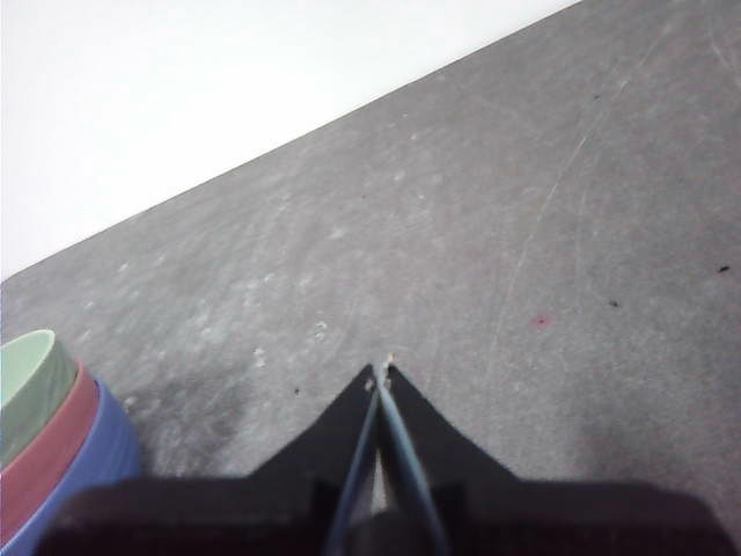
**Question:** Suppose you trimmed away the right half of the picture. Would most of the red bowl at (x=29, y=477) remain?
**Answer:** yes

**Question:** Where should a highlight box go to cover the green bowl at (x=37, y=367), left or right?
**Answer:** left

